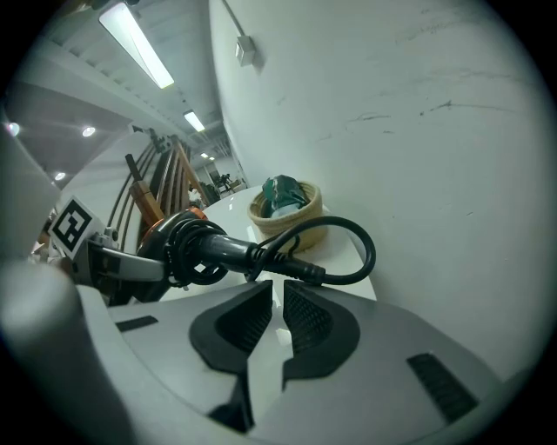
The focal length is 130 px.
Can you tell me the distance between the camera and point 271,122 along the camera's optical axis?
17.98 inches

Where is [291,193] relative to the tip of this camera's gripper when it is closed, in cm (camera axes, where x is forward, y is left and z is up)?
(13.9, -3.2, 10.3)

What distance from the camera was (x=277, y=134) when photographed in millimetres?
466

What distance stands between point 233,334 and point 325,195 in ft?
1.22

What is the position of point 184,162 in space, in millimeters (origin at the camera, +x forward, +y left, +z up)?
(2567, 2210, 1337)

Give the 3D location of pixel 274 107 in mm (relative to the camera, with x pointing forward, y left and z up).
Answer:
(373, 15, 389)

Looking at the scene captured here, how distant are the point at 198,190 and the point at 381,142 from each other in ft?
11.74

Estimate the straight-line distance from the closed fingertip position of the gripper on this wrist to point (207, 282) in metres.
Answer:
0.09

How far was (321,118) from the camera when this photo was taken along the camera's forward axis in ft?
0.76

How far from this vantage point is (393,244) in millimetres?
198

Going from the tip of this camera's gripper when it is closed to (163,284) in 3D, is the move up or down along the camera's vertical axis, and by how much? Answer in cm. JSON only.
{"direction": "down", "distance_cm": 2.9}

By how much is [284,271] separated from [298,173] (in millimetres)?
418

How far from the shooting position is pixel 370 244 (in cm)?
7.1

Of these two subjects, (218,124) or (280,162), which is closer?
(280,162)

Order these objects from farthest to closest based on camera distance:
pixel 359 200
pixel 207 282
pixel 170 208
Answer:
pixel 170 208, pixel 359 200, pixel 207 282

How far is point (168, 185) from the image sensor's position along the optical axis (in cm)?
167.5

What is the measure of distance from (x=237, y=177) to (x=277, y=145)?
3548mm

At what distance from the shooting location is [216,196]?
11.811 ft

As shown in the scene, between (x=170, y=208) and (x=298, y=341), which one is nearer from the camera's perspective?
(x=298, y=341)

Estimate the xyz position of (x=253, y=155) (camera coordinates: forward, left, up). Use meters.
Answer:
(1.080, 0.222, 0.570)

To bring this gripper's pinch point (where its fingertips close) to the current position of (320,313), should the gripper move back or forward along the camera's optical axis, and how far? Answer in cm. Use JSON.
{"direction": "back", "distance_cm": 4.6}

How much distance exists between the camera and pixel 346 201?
0.944 ft

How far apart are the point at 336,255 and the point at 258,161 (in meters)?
1.03

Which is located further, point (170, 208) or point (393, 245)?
point (170, 208)

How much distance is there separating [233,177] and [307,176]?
3.74 m

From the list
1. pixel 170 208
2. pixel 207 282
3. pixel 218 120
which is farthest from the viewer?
pixel 218 120

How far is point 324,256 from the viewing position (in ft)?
0.68
